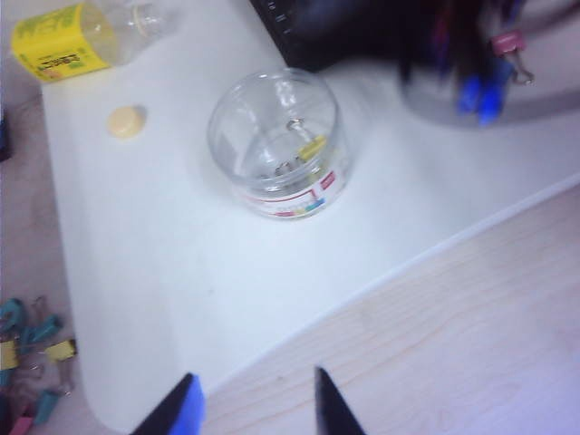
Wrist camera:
straight-line distance the yellow-labelled plastic bottle @ (x=87, y=36) to the yellow cap @ (x=125, y=121)	0.101 meters.
the yellow cap @ (x=125, y=121) width estimate	0.035 meters.
